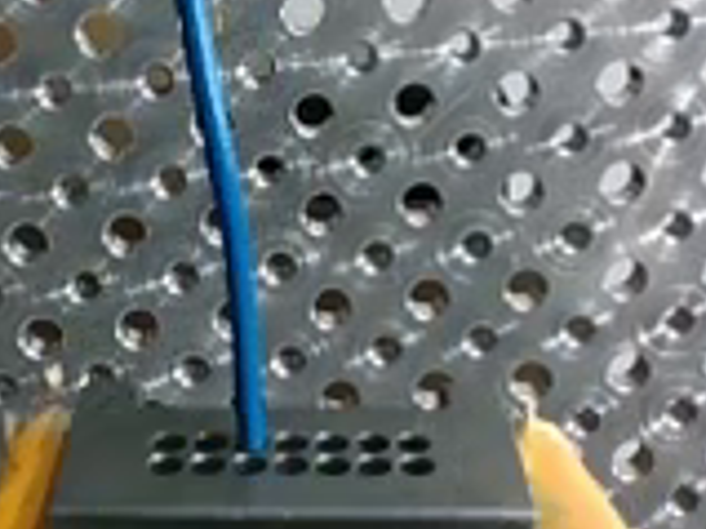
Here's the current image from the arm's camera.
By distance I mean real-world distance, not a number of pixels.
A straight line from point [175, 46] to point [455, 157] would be 0.059 meters long.
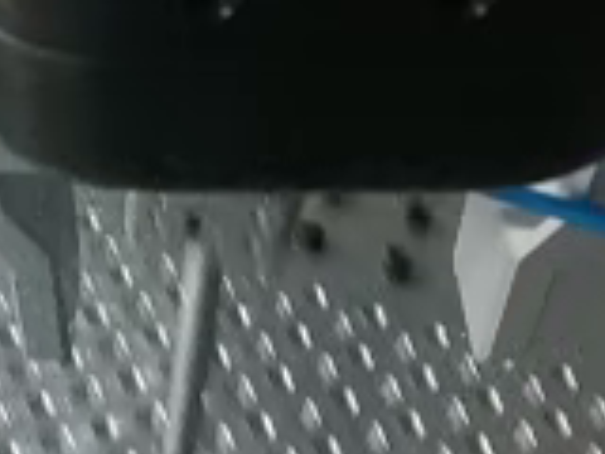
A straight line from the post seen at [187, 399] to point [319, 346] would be 0.110 meters long.
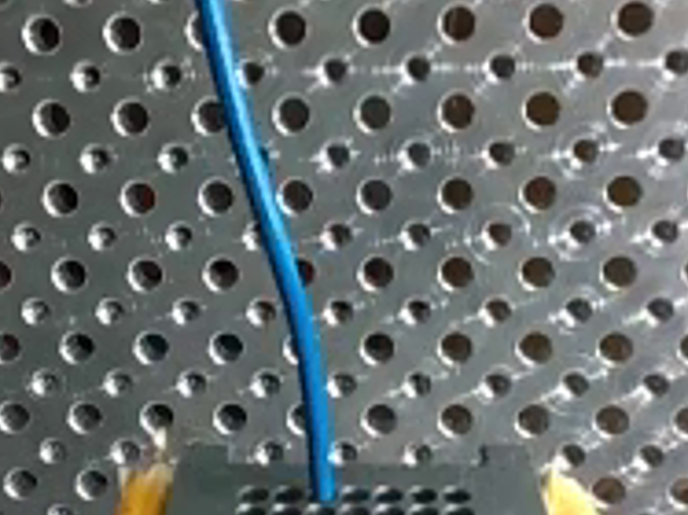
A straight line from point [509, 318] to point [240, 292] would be 0.069 meters long.
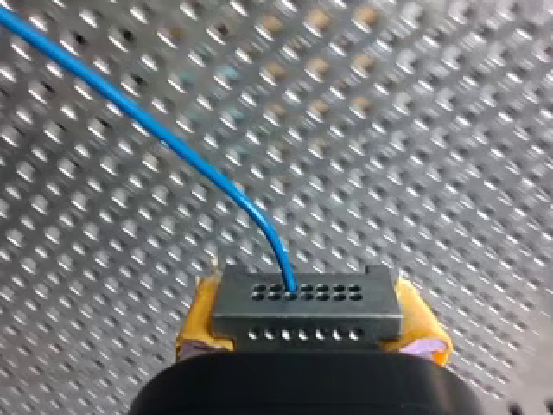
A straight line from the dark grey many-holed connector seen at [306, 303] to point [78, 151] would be 0.178 meters long.
